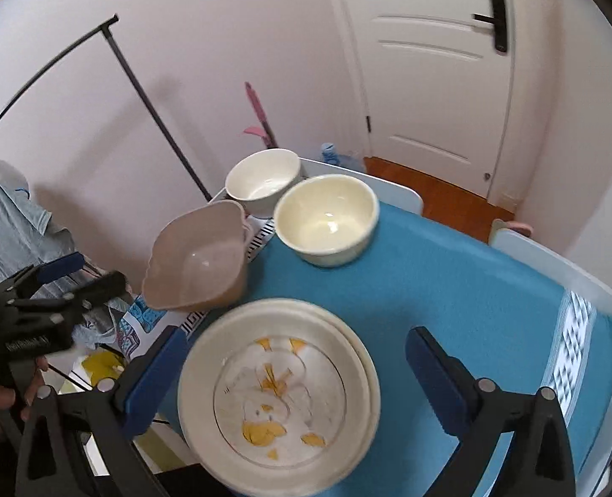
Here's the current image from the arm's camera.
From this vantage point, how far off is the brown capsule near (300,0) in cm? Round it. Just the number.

Brown capsule not found

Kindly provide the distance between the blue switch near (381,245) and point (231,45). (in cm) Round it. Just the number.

No blue switch in this image

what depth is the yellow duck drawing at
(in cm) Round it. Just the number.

23

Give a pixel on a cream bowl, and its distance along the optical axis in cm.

(328,216), 35 cm

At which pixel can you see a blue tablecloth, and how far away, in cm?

(441,279), 27 cm

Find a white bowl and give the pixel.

(262,178)

